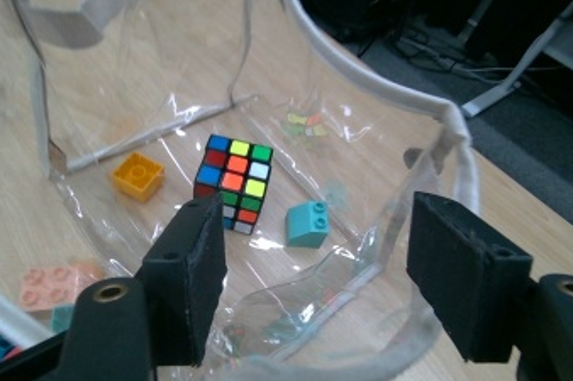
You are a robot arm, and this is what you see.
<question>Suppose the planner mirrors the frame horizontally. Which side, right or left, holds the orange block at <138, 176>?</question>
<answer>Right.</answer>
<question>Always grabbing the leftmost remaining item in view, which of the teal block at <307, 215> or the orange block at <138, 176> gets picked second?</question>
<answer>The teal block.</answer>
